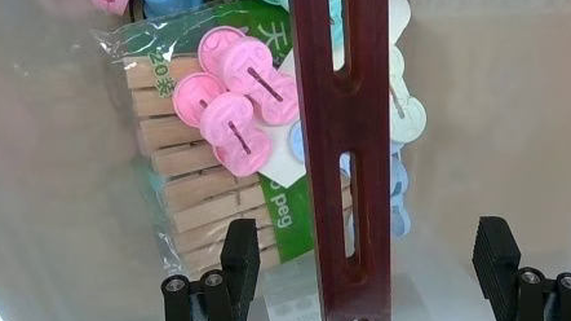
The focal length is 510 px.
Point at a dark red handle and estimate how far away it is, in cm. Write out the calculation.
Pixel: (335, 104)
Endpoints: (299, 106), (390, 105)
Span in pixels = √((390 − 299)² + (106 − 105)²) = 91 px
Physical span ≈ 1.9 cm
Depth = focal length × physical span / span in pixels = 510 × 1.9 / 91 = 10.6 cm
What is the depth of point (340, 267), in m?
0.130
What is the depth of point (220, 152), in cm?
23.7
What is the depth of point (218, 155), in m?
0.243
